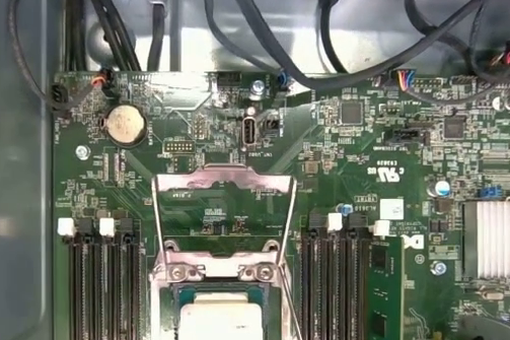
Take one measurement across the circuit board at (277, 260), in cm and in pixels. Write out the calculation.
True size ≈ 22.5 cm
Endpoints: (54, 260), (462, 260)
Size in pixels = 462 - 54 = 408 px
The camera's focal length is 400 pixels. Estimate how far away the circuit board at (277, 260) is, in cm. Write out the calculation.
Distance from the camera = focal length × true size / size in pixels = 400 × 22.5 / 408 = 22.1 cm
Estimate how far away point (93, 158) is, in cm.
21.7
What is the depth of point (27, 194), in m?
0.194
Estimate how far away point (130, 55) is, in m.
0.227
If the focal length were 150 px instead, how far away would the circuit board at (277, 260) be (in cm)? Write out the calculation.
Distance from the camera = focal length × true size / size in pixels = 150 × 22.5 / 408 = 8.3 cm
